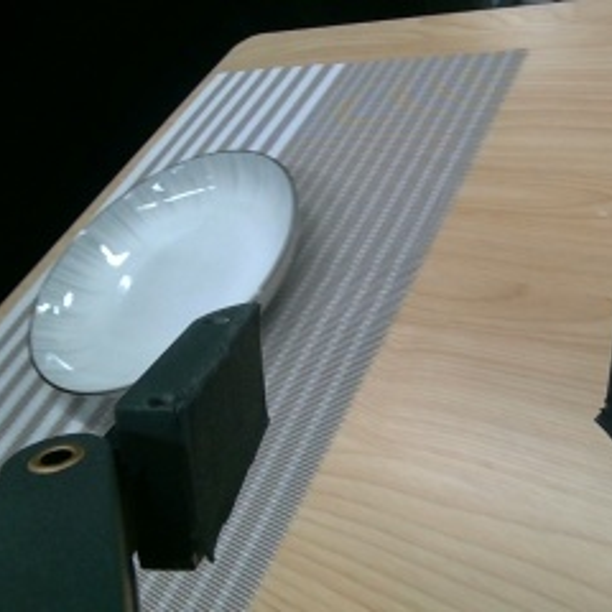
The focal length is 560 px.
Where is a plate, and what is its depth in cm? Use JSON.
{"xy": [179, 253], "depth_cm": 36.9}
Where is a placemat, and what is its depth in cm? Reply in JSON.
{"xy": [371, 126], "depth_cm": 37.9}
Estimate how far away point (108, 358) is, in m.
0.331
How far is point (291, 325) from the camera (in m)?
0.295
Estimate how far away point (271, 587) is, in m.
0.216
